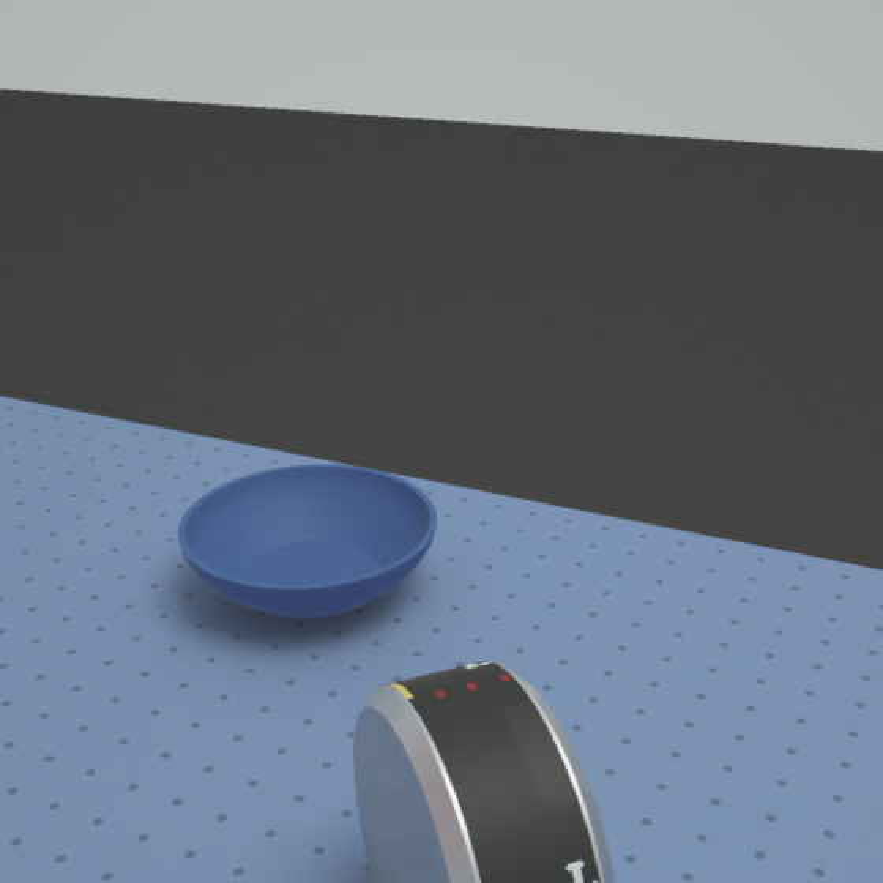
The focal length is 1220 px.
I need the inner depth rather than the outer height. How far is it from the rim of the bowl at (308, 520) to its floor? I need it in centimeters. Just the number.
2.4
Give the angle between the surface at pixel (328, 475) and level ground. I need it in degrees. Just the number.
71
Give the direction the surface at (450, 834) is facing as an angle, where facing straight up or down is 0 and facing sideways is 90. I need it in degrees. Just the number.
55
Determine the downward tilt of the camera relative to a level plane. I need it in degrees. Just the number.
25
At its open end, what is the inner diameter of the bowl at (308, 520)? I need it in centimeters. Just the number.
9.2
